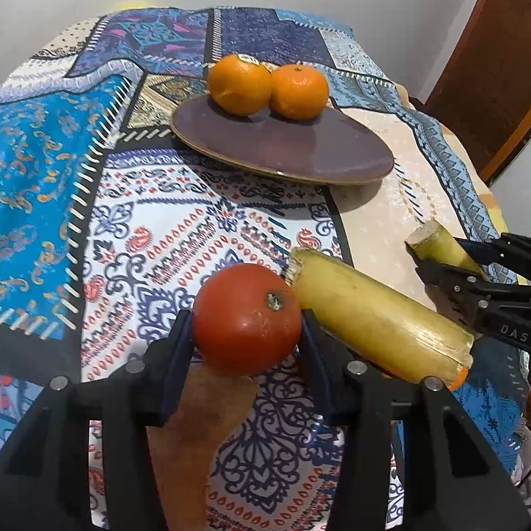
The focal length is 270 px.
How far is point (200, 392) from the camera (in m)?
0.106
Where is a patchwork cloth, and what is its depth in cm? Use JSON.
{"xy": [62, 228], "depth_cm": 14.8}
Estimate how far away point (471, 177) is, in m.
0.267
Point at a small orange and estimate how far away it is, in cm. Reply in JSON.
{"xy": [238, 83], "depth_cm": 19.9}
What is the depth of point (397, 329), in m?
0.105
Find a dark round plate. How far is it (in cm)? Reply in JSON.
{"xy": [327, 149], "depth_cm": 22.2}
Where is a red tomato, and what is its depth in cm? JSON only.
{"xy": [245, 318], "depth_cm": 9.2}
